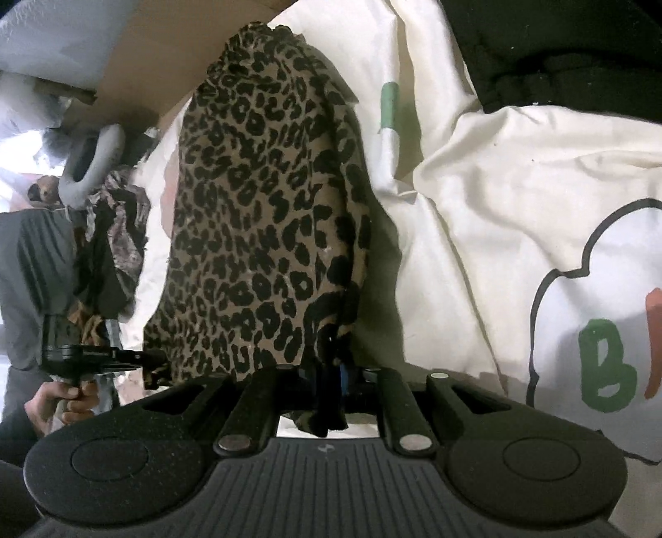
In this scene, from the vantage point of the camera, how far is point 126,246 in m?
0.510

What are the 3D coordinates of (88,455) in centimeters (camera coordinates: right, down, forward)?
(-4.9, 3.6, 4.2)

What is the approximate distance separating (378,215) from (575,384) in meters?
0.138

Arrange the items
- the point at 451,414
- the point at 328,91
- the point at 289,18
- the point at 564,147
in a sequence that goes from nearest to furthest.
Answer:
the point at 451,414 < the point at 564,147 < the point at 328,91 < the point at 289,18

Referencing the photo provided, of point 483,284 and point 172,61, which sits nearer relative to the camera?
point 483,284

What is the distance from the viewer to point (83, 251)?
21.09 inches

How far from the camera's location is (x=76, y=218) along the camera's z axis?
0.649 meters

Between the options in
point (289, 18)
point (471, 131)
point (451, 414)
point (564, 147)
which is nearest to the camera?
point (451, 414)

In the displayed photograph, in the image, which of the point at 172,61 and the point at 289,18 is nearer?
the point at 289,18

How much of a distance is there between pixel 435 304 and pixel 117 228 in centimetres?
61.5

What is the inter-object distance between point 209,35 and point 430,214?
20.62 inches

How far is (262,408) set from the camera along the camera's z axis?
0.229ft

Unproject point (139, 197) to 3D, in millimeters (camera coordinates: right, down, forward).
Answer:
(-388, -175, 536)

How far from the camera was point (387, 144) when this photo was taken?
0.514 ft

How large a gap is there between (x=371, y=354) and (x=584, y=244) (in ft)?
0.424

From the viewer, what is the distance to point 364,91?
0.662 feet

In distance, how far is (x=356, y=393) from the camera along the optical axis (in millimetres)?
92

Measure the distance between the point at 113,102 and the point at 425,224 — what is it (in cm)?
84.7

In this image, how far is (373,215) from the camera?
0.578 ft

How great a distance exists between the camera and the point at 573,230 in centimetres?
10.8

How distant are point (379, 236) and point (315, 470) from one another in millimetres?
142

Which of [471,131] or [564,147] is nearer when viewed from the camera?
[564,147]

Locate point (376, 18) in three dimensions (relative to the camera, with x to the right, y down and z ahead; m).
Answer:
(0.042, -0.230, 0.193)
